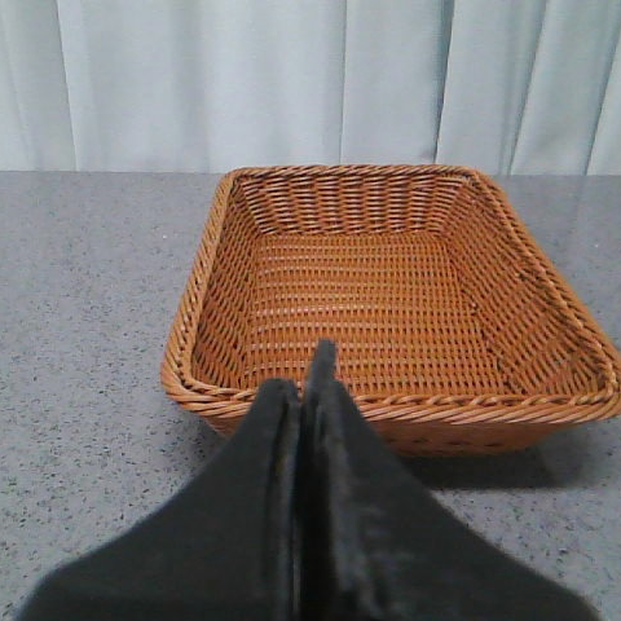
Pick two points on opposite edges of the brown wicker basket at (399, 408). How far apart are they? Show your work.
Real size ≈ 24.5 cm
Edge pixels: (177, 309), (586, 309)
Size in the image = 586 - 177 = 409 px
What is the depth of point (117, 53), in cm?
69.4
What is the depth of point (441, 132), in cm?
74.5
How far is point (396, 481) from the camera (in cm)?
8.2
